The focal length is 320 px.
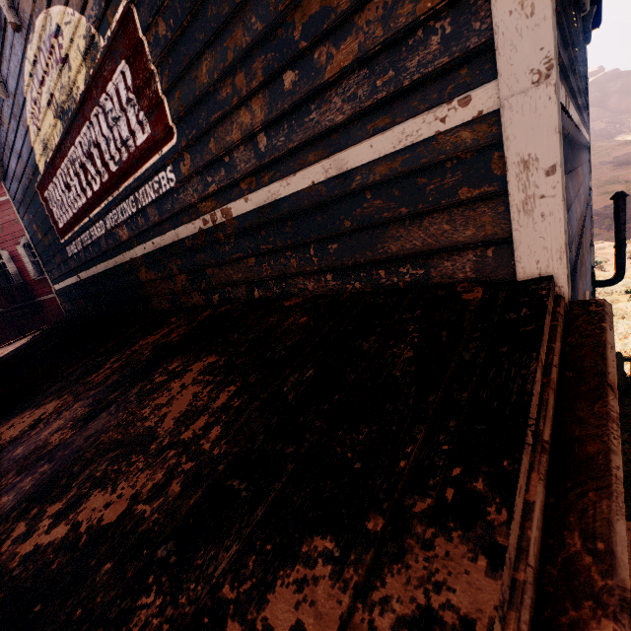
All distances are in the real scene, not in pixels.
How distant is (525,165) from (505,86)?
1.03 feet

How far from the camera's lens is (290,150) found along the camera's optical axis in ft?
6.61

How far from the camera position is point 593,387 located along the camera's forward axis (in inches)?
40.5

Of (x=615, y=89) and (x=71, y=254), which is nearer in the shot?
(x=71, y=254)

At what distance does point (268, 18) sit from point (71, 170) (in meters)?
4.14

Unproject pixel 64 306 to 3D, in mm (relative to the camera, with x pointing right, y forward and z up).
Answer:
(-6263, 7875, 234)

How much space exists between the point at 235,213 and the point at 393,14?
5.26ft

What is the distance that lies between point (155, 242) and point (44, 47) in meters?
2.59

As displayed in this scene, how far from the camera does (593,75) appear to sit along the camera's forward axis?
129 feet

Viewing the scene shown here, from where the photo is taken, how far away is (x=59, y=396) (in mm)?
2670

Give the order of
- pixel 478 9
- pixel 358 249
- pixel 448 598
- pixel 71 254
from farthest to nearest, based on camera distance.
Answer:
1. pixel 71 254
2. pixel 358 249
3. pixel 478 9
4. pixel 448 598

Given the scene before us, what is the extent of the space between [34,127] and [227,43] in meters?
4.71

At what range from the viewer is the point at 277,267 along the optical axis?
8.14 ft

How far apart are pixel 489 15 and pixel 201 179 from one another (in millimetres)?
2220

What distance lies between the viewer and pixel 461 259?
161 cm

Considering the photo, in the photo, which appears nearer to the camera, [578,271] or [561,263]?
[561,263]

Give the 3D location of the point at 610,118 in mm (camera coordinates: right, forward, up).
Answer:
(32495, 34719, 21645)

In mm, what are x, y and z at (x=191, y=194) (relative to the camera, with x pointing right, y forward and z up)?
(-1122, 2861, 1095)

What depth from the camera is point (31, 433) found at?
2.27 meters

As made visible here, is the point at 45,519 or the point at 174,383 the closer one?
the point at 45,519

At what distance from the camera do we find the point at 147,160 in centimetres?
313

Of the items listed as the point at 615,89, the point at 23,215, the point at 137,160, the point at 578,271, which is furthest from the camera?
the point at 615,89

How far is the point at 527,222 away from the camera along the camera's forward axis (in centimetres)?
136
